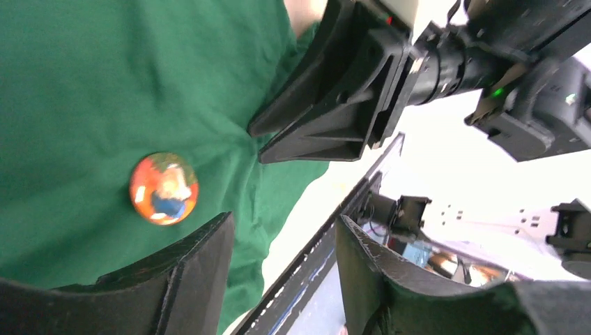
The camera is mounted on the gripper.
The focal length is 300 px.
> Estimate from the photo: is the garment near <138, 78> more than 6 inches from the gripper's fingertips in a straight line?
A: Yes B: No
B
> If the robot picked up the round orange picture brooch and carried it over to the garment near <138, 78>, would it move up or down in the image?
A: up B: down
A
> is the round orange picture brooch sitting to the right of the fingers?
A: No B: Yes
A
